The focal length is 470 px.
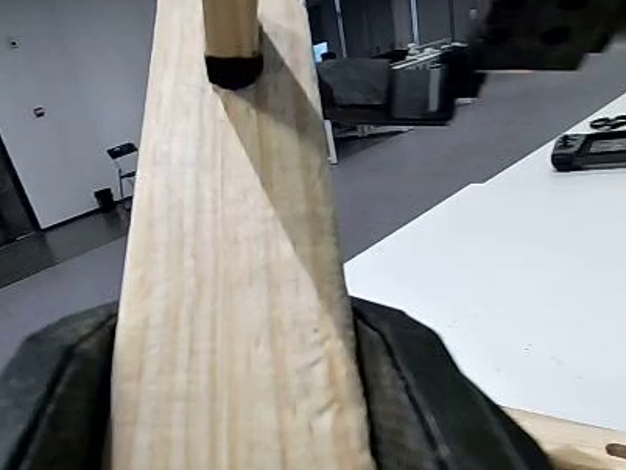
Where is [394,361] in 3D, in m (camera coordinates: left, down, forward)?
(-0.012, 0.019, 0.069)

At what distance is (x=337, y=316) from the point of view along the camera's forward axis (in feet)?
0.259

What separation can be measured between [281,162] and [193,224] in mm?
22

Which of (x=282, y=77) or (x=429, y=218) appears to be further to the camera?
(x=429, y=218)

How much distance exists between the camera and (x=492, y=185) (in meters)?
0.900

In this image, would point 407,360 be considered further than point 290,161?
No

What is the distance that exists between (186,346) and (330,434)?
0.027 meters

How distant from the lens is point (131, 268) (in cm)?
8.3

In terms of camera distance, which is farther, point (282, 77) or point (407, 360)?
point (282, 77)

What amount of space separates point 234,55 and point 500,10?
0.250 ft

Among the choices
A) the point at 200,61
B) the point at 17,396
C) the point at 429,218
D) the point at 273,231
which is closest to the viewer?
the point at 17,396

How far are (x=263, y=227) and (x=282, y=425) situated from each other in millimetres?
37

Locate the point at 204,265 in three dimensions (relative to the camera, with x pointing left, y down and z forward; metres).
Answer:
(0.020, 0.005, 0.083)

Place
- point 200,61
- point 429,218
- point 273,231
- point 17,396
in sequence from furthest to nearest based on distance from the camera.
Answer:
point 429,218 → point 200,61 → point 273,231 → point 17,396

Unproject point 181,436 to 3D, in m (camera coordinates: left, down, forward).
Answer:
(0.020, 0.030, 0.066)

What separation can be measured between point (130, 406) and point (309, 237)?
0.043 meters

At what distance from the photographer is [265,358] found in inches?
2.90

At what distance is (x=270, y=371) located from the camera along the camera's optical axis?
2.85 inches

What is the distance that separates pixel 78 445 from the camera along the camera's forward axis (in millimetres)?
59

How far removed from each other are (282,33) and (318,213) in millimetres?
52

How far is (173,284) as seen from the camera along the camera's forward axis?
81 mm

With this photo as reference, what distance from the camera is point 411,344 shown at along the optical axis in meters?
0.072

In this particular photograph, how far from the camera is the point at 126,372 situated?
0.233 feet
